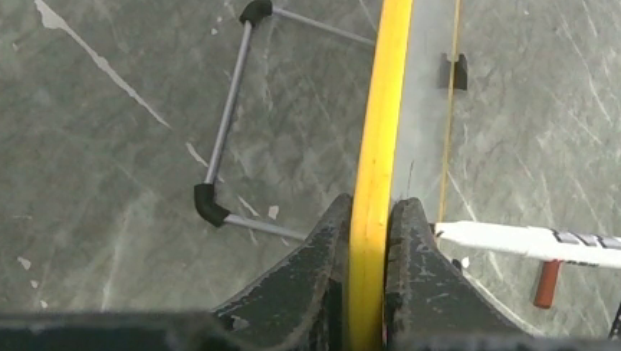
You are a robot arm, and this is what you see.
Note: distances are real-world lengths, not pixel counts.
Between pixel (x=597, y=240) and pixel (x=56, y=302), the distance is 247 mm.
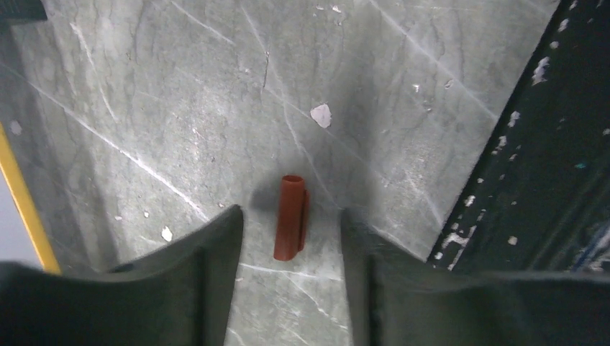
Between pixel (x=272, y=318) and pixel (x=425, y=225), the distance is 102 mm.
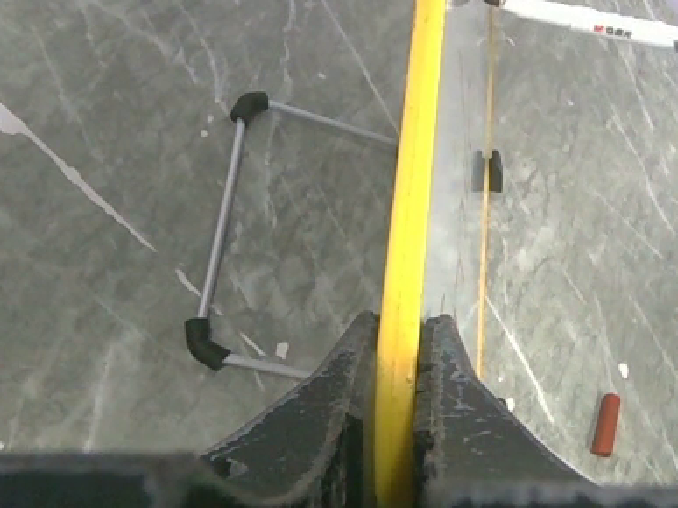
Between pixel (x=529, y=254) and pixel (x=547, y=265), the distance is 15 mm.
